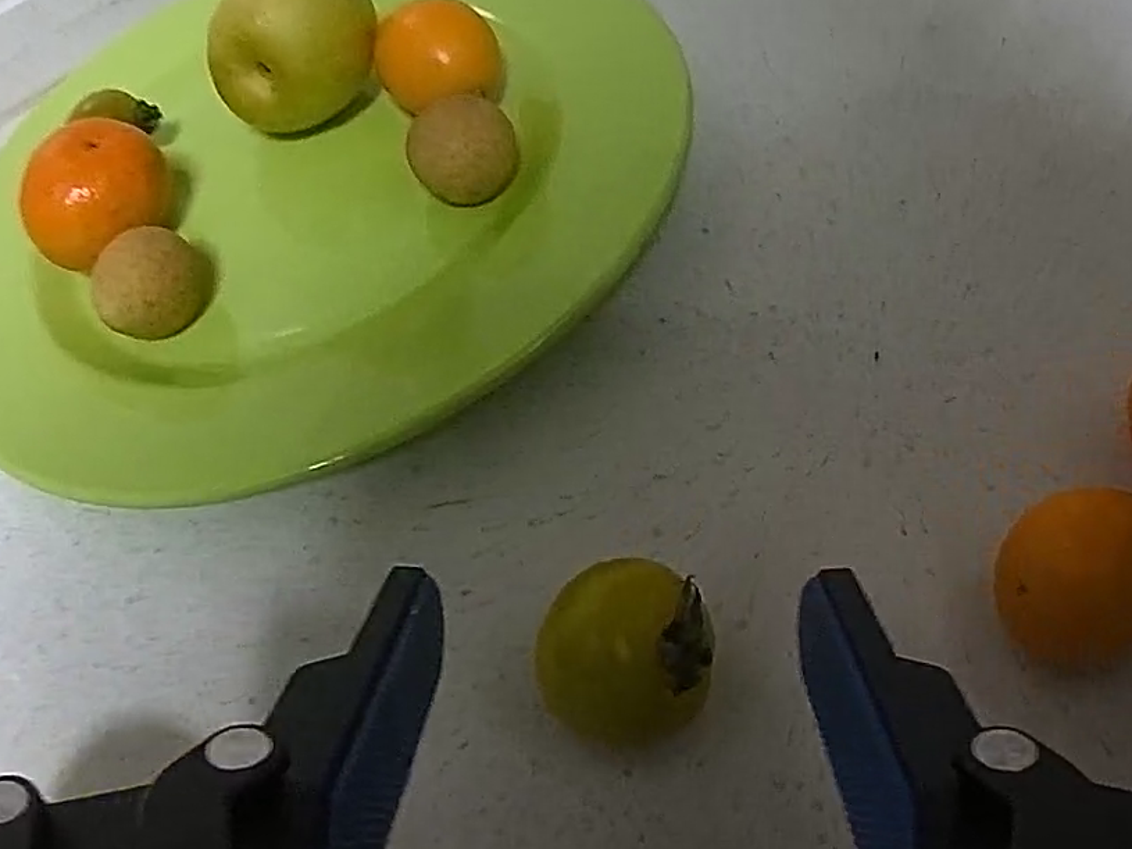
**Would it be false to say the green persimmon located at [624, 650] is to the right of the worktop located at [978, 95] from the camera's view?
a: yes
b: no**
a

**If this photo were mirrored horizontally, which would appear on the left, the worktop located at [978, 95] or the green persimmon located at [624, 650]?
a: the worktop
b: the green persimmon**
a

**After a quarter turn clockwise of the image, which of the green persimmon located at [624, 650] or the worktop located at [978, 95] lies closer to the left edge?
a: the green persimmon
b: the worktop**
a

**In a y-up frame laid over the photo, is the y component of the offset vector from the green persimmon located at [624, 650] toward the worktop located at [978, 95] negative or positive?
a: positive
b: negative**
a

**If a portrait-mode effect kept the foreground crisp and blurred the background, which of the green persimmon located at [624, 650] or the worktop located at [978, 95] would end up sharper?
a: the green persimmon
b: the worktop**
a

